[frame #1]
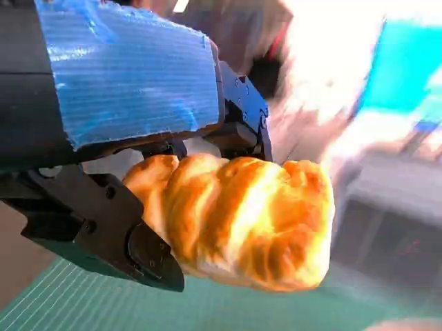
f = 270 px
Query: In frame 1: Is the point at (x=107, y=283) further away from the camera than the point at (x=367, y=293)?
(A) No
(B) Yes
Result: A
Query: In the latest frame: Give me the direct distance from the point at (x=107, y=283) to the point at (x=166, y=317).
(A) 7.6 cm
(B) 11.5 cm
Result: A
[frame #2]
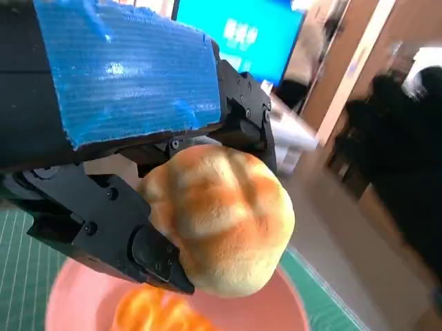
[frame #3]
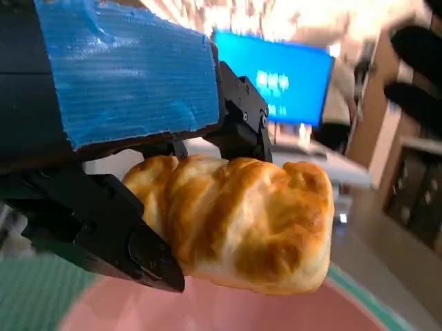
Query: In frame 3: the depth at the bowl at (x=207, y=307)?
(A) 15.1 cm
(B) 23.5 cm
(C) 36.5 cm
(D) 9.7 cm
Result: B
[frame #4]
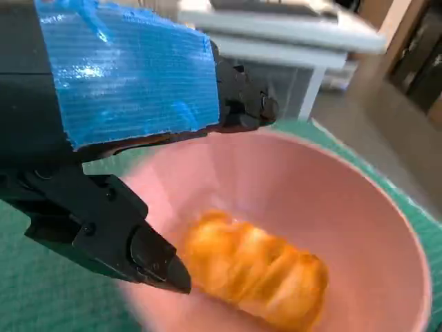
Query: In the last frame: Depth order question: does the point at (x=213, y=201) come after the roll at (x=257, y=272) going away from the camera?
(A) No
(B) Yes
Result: B
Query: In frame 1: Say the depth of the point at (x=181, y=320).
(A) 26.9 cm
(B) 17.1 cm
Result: A
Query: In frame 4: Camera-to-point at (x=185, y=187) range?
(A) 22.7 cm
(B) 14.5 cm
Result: A
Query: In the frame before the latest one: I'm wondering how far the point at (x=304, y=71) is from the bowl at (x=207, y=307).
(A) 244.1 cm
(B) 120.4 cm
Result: B
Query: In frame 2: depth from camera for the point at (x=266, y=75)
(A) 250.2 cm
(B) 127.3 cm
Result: B
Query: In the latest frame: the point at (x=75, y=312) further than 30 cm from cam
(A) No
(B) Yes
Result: A
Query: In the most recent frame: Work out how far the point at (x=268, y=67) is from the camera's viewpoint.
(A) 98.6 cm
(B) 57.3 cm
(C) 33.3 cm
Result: A
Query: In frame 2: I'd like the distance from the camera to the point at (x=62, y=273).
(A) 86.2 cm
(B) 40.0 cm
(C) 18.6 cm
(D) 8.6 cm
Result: C
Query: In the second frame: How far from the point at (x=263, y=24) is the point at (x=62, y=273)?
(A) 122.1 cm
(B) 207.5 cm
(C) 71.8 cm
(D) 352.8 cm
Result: A
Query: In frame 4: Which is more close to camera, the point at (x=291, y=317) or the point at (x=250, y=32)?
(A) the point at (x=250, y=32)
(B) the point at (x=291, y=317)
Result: B
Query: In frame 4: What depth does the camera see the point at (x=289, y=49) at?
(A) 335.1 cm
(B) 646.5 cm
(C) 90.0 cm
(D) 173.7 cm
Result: C
